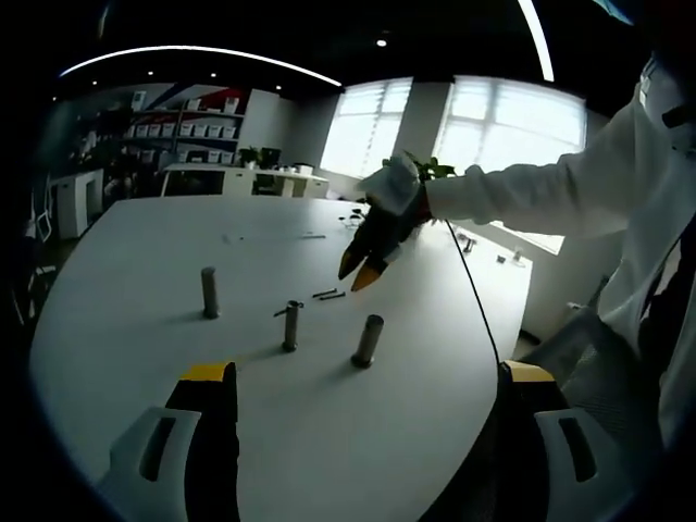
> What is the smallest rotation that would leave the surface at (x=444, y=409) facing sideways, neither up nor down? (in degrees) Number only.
90
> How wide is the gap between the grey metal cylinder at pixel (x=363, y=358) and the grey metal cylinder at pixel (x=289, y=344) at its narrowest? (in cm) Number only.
6.6
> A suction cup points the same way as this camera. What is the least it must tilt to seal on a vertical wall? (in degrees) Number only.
22
